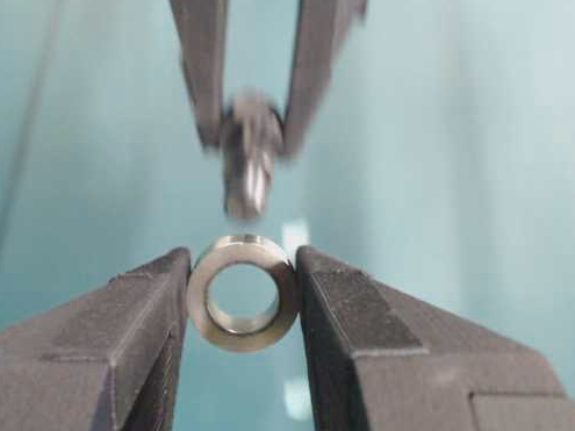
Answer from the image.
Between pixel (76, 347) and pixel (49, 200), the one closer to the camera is pixel (76, 347).
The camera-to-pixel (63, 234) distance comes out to 0.360 m.
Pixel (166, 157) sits 0.391 m from the camera.
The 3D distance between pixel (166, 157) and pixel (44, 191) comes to 0.065 m.
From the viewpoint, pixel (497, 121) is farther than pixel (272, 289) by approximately 0.071 m.
